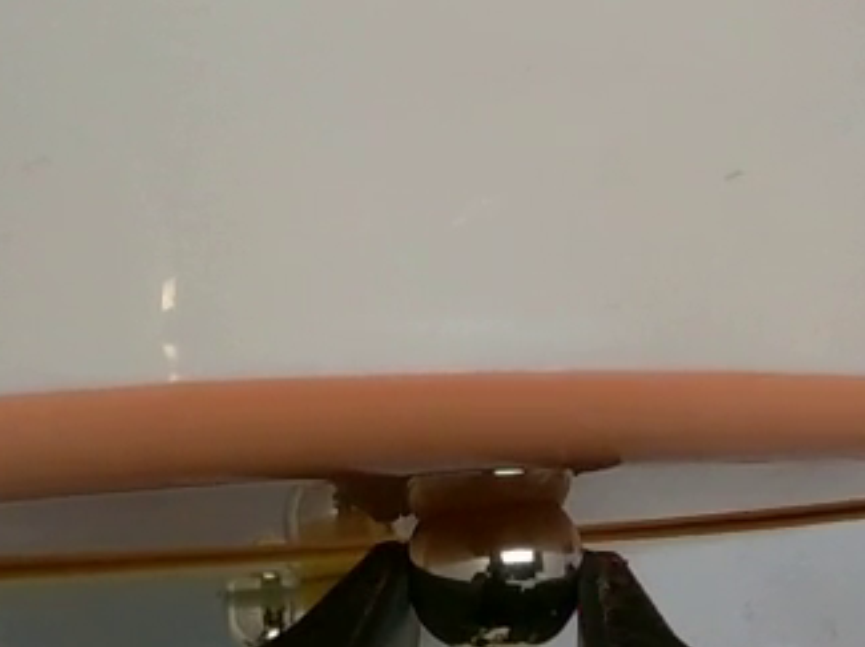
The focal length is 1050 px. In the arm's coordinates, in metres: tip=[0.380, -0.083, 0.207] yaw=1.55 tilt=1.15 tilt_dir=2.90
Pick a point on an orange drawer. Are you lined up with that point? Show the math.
Orange drawer: at (371, 424)
Spot straight below the gripper: (239, 631)
Gap right in the image ≈ -0.037 m, after correcting for the viewing angle (in raw pixels, the point is right of the landing spot)
Gap up in the image ≈ 0.005 m
Image right, in the arm's axes = (cos(yaw), sin(yaw)) = (cos(1.55), sin(1.55)) = (0.021, 1.000)
Image up, in the arm's axes = (-sin(yaw), cos(yaw)) = (-1.000, 0.021)
Move = gap right · image right + gap up · image up = -0.037 · (0.021, 1.000) + 0.005 · (-1.000, 0.021) = (-0.006, -0.037) m
Target = tip + move = (0.380, -0.083) + (-0.006, -0.037) = (0.374, -0.120) m
Length of the move = √((-0.006)² + (-0.037)²) = 0.037 m
Lined up (within 0.02 m)? 0.037 ≥ 0.02, so no
